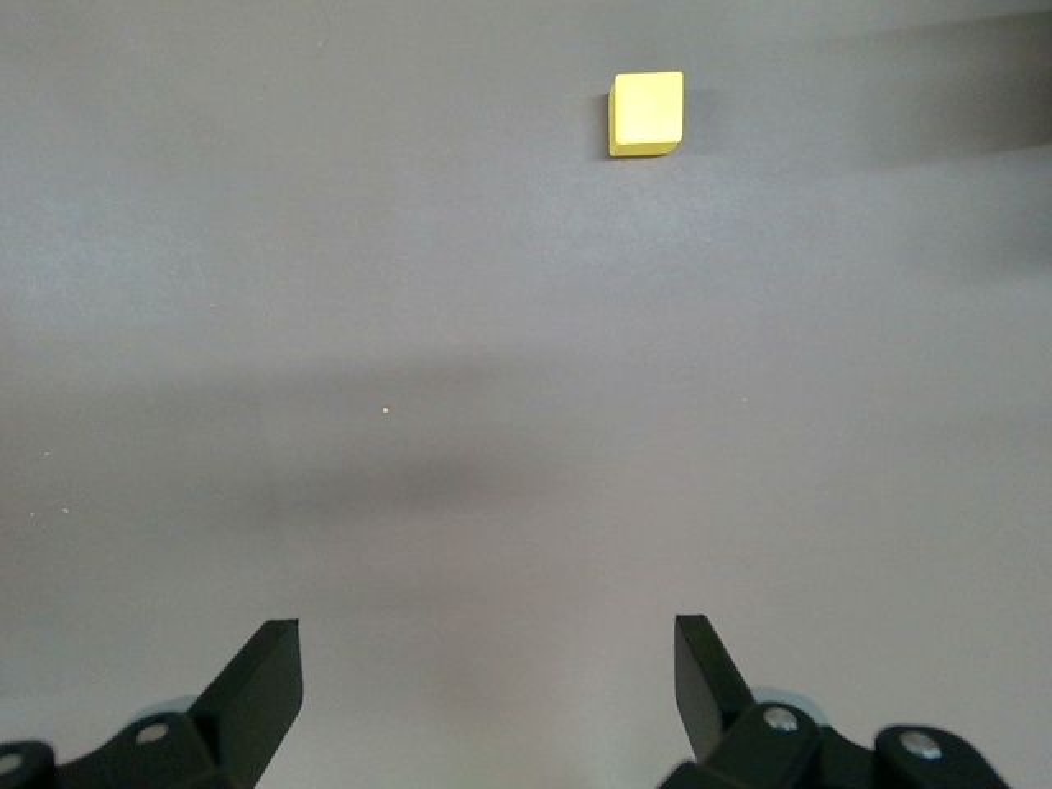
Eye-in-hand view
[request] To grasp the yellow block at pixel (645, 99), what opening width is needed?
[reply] 2.1 inches.
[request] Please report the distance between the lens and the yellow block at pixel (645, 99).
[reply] 18.3 inches.
